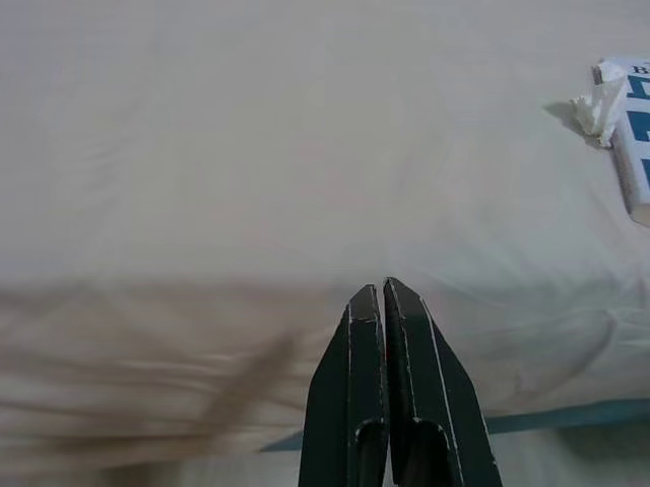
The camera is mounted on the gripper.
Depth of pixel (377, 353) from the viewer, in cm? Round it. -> 8 cm.
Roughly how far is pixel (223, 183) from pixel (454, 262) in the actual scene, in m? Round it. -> 0.12 m.
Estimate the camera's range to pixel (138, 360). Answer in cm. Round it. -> 18 cm.
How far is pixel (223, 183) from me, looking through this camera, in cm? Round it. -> 20 cm.
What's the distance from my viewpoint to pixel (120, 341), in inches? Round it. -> 7 in.
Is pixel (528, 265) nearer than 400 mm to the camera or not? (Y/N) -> Y.
